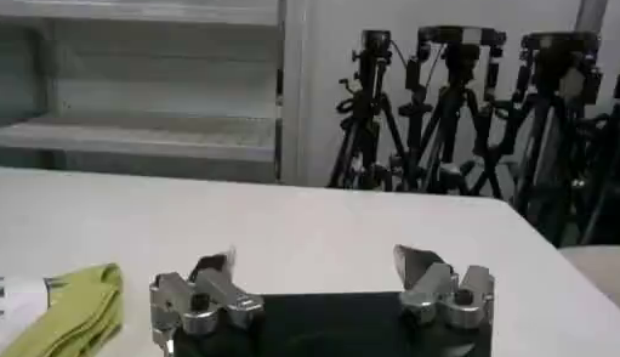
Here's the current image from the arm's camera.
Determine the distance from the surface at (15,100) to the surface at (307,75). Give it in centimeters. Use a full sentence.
The direct distance between the surface at (15,100) and the surface at (307,75) works out to 102 cm.
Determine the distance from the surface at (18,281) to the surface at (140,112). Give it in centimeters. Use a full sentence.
The direct distance between the surface at (18,281) and the surface at (140,112) works out to 121 cm.
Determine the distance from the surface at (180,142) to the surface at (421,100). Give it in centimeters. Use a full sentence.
The direct distance between the surface at (180,142) and the surface at (421,100) works out to 71 cm.
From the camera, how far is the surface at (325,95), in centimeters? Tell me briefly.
The surface at (325,95) is at a depth of 156 cm.
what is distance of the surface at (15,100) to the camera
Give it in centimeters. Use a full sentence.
The surface at (15,100) lies at roughly 135 cm from the camera.
